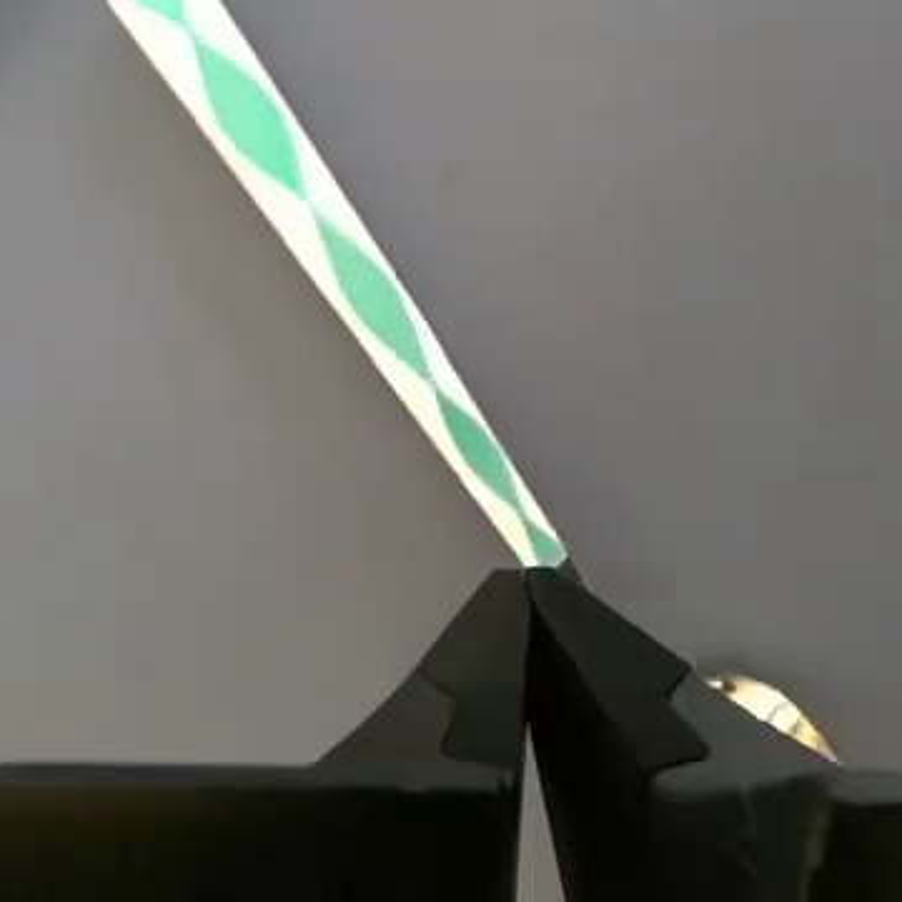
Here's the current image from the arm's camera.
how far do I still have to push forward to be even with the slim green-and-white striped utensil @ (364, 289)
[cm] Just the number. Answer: 2.6
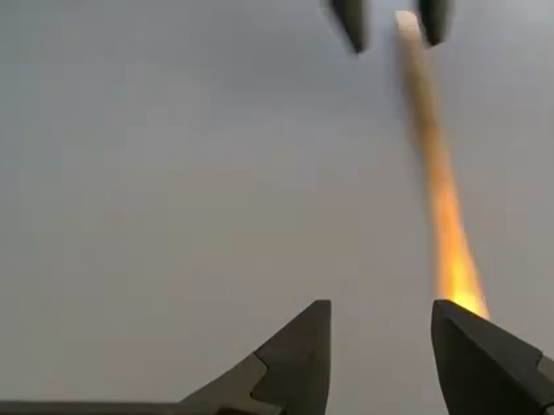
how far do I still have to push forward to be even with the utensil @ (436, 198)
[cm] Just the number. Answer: 9.2
